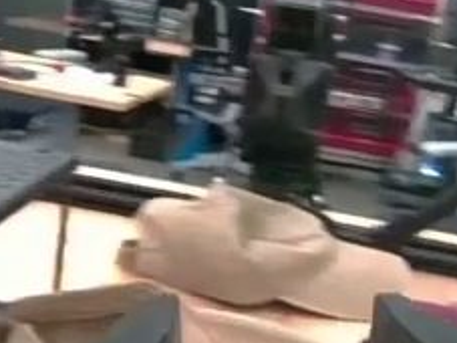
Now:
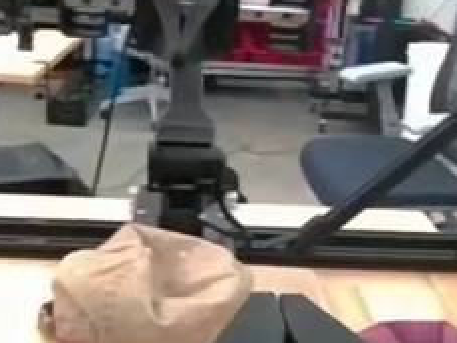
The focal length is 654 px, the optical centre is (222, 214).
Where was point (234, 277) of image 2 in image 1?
[322, 238]
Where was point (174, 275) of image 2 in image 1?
[260, 228]
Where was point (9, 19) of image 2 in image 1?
[106, 59]
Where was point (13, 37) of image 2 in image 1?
[107, 76]
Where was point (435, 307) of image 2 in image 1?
out of view
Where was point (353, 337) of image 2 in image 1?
on the gripper
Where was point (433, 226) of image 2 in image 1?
out of view
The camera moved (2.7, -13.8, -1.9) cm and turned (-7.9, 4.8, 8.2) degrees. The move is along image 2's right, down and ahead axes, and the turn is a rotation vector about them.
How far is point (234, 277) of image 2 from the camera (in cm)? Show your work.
Same point in image 1: (322, 238)
Lens distortion: small
Corrected for the turn = (322, 238) rotated by (7.9, -4.8, -8.2) degrees = (263, 137)
Parallax in y = 137 − 277 = -140 px
Pixels from centre = 137 − 214 = -77 px
Depth = (focal length × move down − pixels from centre × move ahead) ÷ parallax = (654 × (-13.8) − (-77) × (-1.9)) ÷ (-140) = (-9025.2 − 146.3) ÷ (-140) = -9171.5 ÷ (-140) = 65.5 cm
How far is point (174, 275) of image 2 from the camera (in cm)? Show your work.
Same point in image 1: (260, 228)
Lens distortion: small
Corrected for the turn = (260, 228) rotated by (7.9, -4.8, -8.2) degrees = (200, 136)
Parallax in y = 136 − 275 = -139 px
Pixels from centre = 136 − 214 = -78 px
Depth = (focal length × move down − pixels from centre × move ahead) ÷ parallax = (654 × (-13.8) − (-78) × (-1.9)) ÷ (-139) = (-9025.2 − 148.2) ÷ (-139) = -9173.4 ÷ (-139) = 66.0 cm
